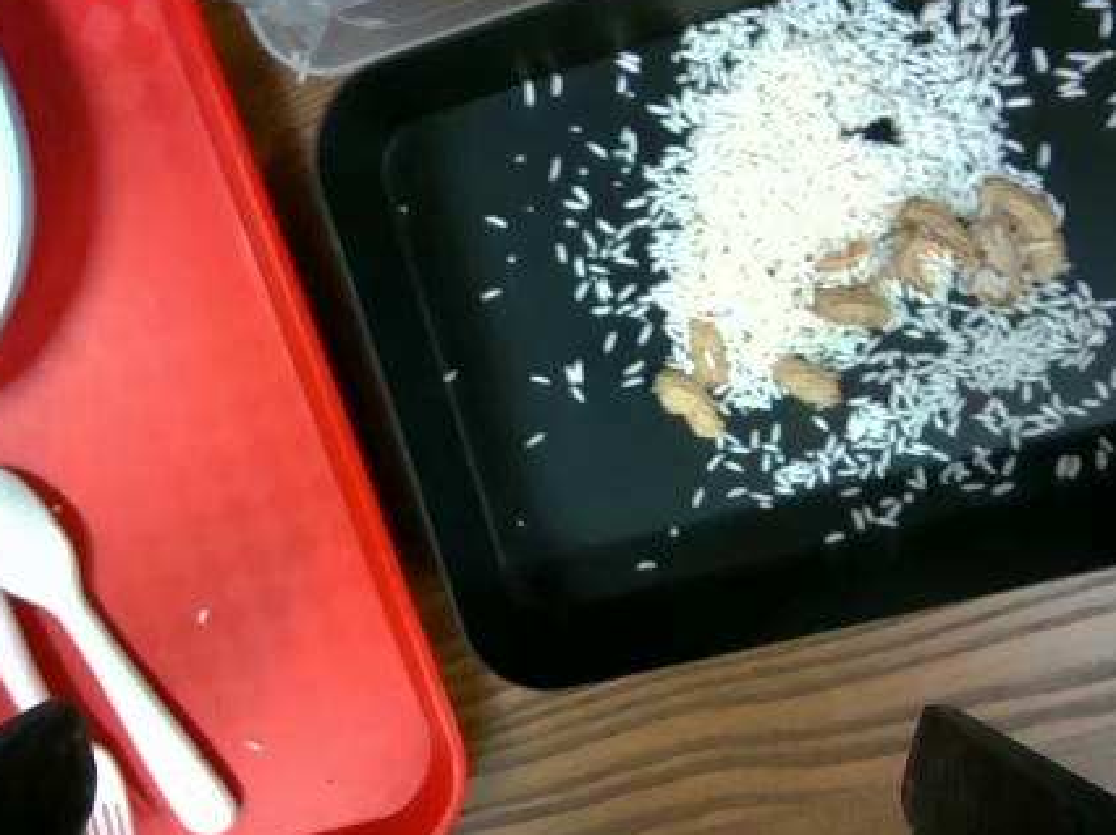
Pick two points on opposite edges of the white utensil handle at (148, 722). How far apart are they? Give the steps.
True size: about 10.1 cm
Edge pixels: (72, 608), (221, 832)
Size in the image = sqrt((221 - 72)^2 + (832 - 608)^2) = 269 px
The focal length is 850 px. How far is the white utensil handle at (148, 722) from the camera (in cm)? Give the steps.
Depth = focal length * true size / size in the image = 850 * 10.1 / 269 = 31.9 cm
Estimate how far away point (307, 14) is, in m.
0.250
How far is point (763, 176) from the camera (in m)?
0.248
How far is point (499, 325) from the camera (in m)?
0.271
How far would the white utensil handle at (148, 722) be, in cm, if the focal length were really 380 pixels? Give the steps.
Depth = focal length * true size / size in the image = 380 * 10.1 / 269 = 14.3 cm
